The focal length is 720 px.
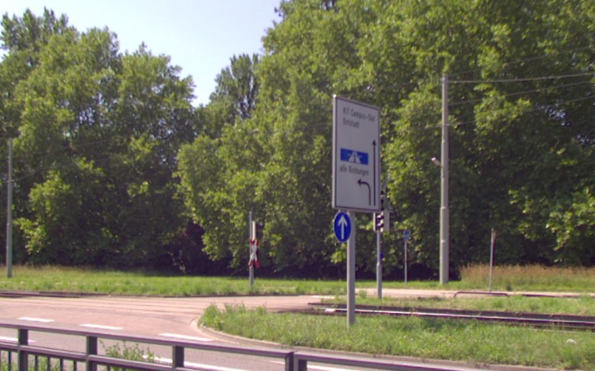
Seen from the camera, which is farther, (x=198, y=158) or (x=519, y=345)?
(x=198, y=158)

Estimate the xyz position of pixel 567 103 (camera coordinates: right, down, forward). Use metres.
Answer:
(16.22, -4.75, 45.30)

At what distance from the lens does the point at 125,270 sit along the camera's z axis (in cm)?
6419

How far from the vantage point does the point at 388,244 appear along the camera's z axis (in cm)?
4502

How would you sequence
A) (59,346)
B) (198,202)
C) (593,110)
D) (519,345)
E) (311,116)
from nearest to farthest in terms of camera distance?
(519,345)
(59,346)
(593,110)
(311,116)
(198,202)

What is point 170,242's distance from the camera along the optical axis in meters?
72.7

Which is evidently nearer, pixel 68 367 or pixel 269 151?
pixel 68 367

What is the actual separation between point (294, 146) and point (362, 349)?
37178 mm

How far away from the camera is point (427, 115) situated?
139 feet

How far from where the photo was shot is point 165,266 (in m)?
68.5

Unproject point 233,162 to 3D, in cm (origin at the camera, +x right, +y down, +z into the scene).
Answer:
(-483, -162, 5366)

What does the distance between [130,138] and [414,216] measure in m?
35.3

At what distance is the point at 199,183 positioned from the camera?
53.6 m

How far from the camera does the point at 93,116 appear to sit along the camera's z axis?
67698 millimetres

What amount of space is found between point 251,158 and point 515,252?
74.2ft

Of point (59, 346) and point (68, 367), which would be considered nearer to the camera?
point (68, 367)

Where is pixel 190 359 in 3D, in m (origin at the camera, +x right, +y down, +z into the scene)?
(-1.79, 2.81, 11.64)

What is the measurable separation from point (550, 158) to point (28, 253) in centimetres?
4237

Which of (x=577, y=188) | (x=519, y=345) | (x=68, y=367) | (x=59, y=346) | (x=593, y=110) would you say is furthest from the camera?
(x=593, y=110)

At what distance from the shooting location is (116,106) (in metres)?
76.2

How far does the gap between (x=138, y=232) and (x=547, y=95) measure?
34.9 meters

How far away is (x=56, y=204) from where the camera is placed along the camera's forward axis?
59898 millimetres

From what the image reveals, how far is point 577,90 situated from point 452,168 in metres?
9.58
